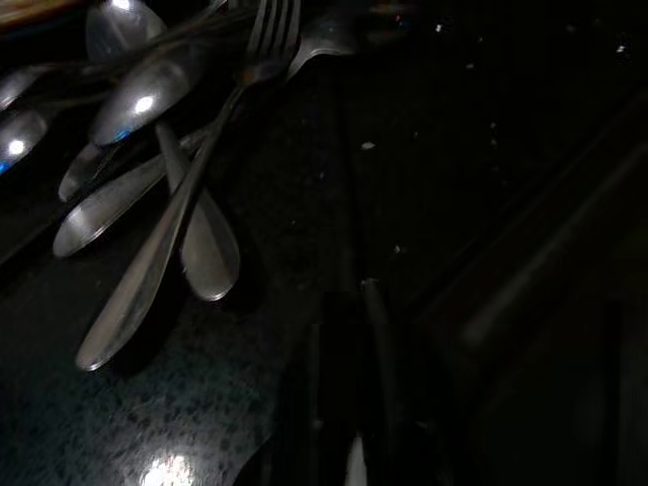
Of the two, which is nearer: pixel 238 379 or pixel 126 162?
pixel 238 379

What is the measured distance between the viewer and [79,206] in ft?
0.538

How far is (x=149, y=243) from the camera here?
14.3 centimetres

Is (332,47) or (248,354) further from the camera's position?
(332,47)

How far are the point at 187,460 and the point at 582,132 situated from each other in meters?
0.190

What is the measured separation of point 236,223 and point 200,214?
14mm

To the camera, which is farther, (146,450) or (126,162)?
(126,162)

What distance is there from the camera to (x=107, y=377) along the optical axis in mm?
135

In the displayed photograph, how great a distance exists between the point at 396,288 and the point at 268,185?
2.63 inches

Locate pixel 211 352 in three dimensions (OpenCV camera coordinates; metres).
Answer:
(-0.037, 0.038, 0.135)

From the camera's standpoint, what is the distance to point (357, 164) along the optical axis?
168 mm

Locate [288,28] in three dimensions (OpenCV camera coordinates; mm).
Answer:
(-16, -95, 186)

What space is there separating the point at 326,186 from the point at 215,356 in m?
0.075

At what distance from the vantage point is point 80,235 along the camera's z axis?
0.522ft

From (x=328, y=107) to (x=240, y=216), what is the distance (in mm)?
64

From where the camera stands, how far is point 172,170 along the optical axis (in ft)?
0.527

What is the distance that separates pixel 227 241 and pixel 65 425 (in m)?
0.077

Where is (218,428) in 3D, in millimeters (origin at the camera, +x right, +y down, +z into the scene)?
(-32, 58, 124)

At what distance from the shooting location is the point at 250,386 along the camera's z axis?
5.07 inches

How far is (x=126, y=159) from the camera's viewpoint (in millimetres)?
177

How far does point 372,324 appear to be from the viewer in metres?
0.087
